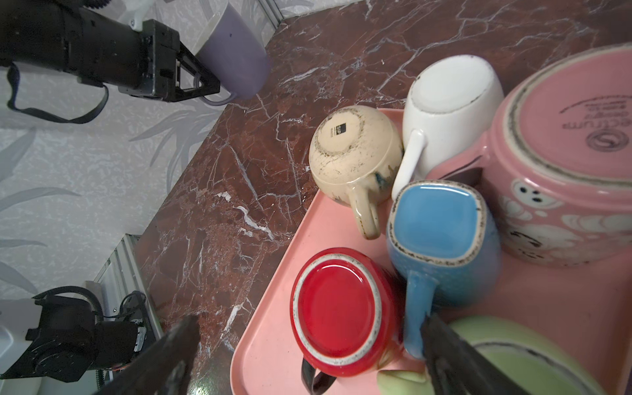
Q: After img = np.flipud(img), which side of the purple mug at 231,54 is the beige mug at 356,148 on, right or left? Format: JSON
A: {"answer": "right"}
Q: If each half of the frame held a separate inventory, which half's inventory, right or left, would contain the tray at 571,303? Format: JSON
A: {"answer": "right"}
Q: If someone wants the gripper to touch the beige mug at 356,148, which way, left or right, should they move it in the camera's view? Format: JSON
A: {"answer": "right"}
Q: Which image half, right or left, should the arm drop a lid in so it is on the other side from the part of the tray at 571,303? Format: JSON
A: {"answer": "left"}
